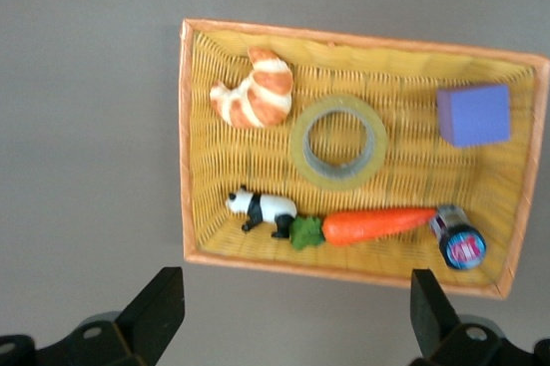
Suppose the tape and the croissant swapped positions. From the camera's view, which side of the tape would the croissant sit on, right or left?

Right.

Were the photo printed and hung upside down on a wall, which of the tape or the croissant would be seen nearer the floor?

The croissant.

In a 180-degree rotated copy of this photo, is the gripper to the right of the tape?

Yes.

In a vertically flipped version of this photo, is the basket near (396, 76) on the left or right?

Right.

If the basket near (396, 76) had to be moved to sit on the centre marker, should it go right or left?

Left.

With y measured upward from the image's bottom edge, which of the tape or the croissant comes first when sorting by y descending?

The croissant.

